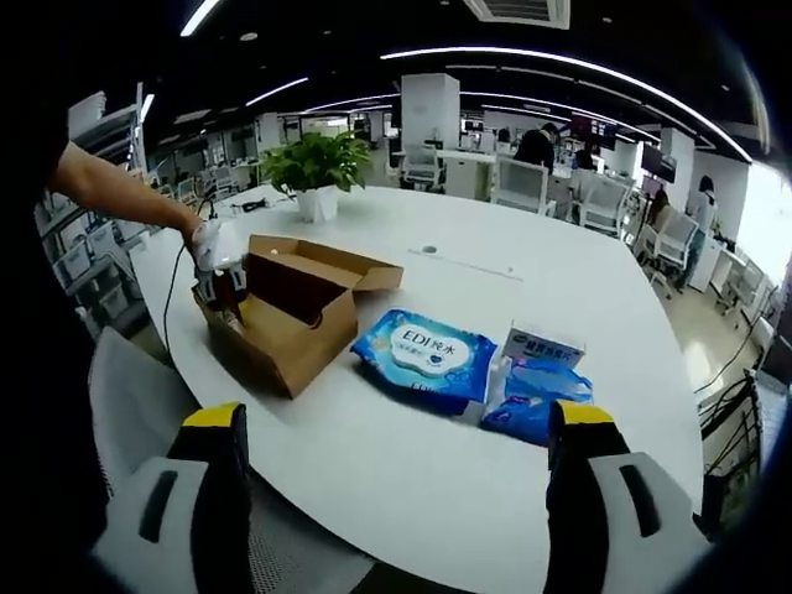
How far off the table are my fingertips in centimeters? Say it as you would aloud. eighteen centimetres
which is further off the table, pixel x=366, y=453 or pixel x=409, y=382 pixel x=409, y=382
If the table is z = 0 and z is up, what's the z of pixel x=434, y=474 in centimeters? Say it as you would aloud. zero centimetres
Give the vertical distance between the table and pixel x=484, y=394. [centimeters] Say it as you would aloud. four centimetres
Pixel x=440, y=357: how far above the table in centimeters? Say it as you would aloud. four centimetres
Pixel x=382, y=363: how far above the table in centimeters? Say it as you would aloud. four centimetres
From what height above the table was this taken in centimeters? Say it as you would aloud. thirty centimetres
